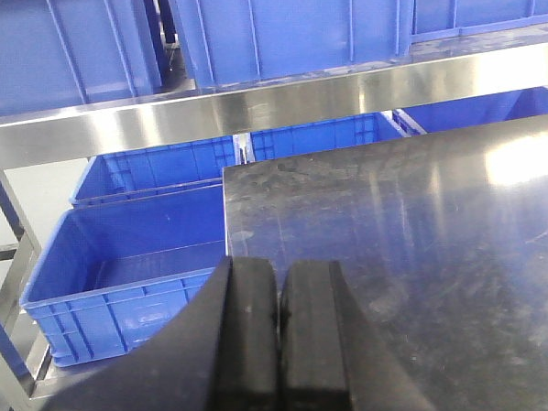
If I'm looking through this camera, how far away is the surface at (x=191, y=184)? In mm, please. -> 1144
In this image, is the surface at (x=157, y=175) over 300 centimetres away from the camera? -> Nope.
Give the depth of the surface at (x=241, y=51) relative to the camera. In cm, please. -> 61.1
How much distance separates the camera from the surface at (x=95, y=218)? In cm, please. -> 114.2
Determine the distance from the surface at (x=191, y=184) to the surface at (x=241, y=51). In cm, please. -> 58.0
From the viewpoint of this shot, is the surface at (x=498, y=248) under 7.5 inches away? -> Nope.
